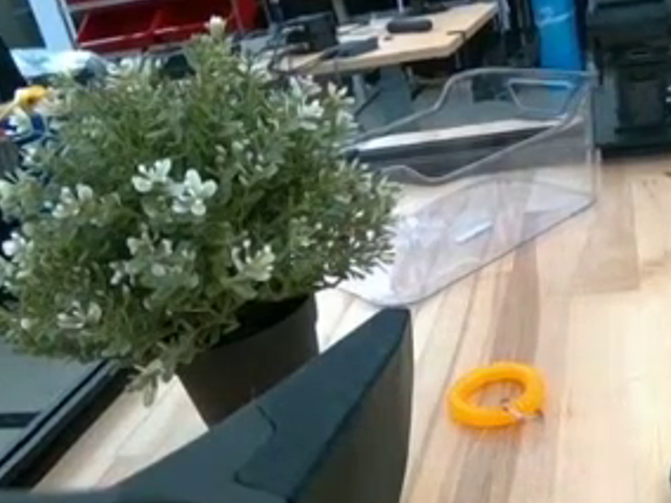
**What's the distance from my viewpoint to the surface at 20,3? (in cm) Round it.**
526 cm

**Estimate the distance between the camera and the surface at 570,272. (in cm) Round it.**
54 cm

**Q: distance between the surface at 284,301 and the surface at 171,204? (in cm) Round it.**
9 cm

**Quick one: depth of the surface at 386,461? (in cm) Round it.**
9 cm

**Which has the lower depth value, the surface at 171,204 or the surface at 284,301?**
the surface at 171,204

